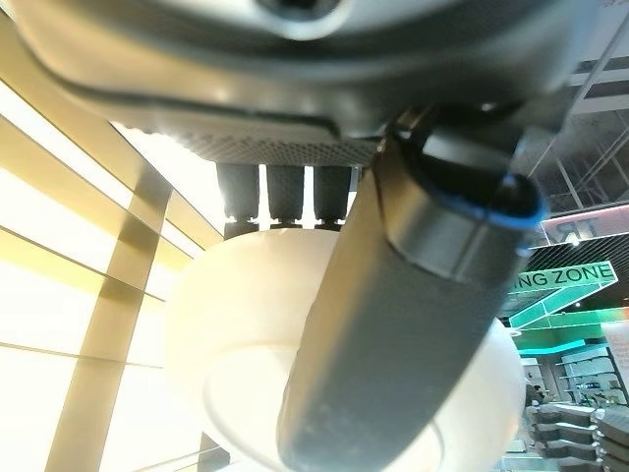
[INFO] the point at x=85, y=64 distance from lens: 5.0 cm.
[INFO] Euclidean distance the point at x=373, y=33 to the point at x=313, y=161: 3.8 cm.
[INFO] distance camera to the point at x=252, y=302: 9.6 cm.
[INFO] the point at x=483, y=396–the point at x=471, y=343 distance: 6.5 cm.
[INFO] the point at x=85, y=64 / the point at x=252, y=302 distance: 6.8 cm.
